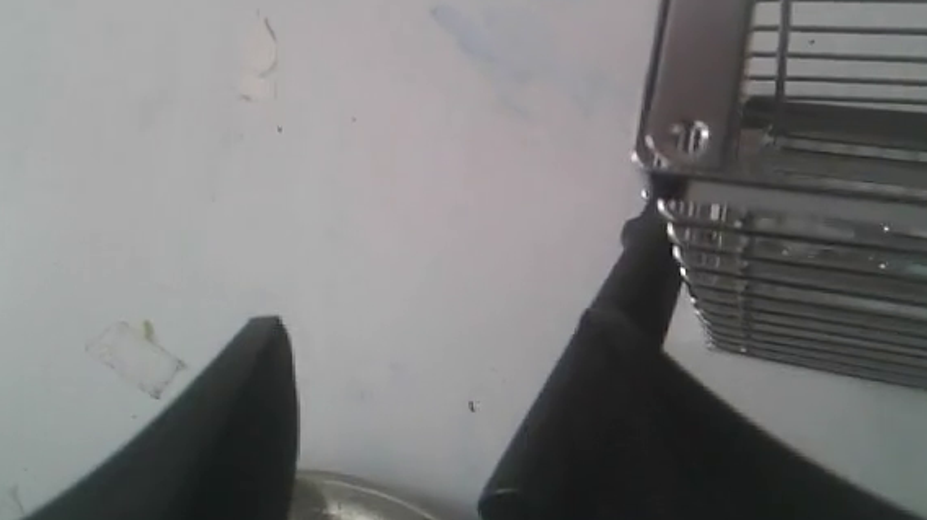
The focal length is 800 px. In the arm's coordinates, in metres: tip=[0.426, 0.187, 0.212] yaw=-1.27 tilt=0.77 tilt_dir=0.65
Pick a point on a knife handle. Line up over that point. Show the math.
Knife handle: pixel (580, 427)
Spot straight below the gripper: (583, 469)
Offset right in the image ≈ 0.024 m
Offset up in the image ≈ -0.002 m
Image right, in the arm's axes = (cos(yaw), sin(yaw)) = (cos(-1.27), sin(-1.27)) = (0.296, -0.955)
Image up, in the arm's axes = (-sin(yaw), cos(yaw)) = (0.955, 0.296)
Move = offset right × image right + offset up × image up = 0.024 × (0.296, -0.955) + (-0.002) × (0.955, 0.296) = (0.005, -0.024) m
Goal = tip + move = (0.426, 0.187) + (0.005, -0.024) = (0.431, 0.163) m
Length of the move = √(0.005² + (-0.024)²) = 0.025 m
Lined up before the move (within 0.02 m)? 0.025 ≥ 0.02, so no
